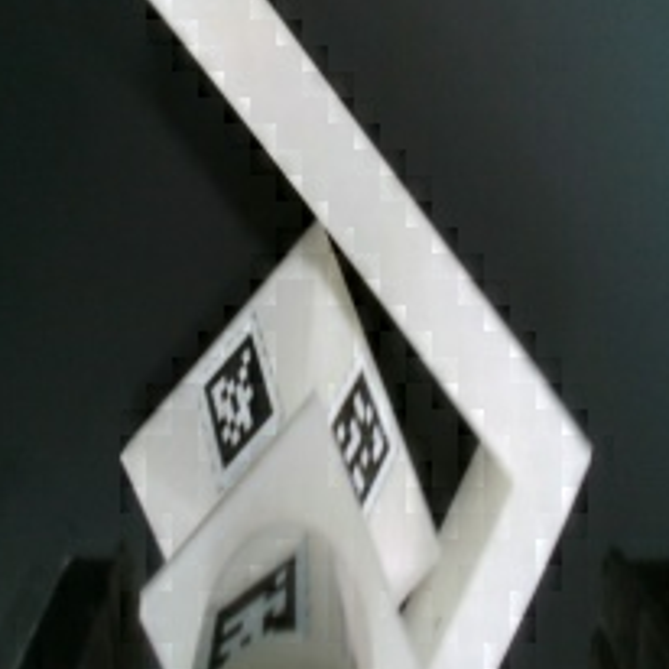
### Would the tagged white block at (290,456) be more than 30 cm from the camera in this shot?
no

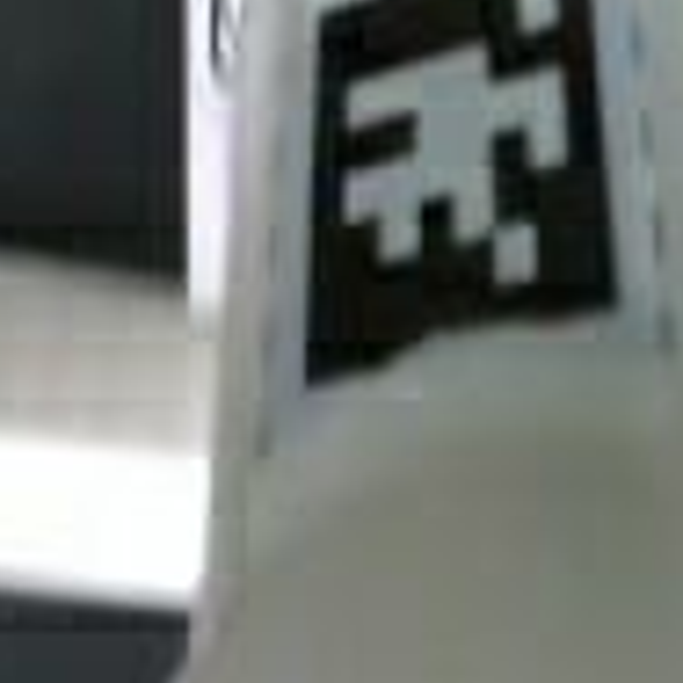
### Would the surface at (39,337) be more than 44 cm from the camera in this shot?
no

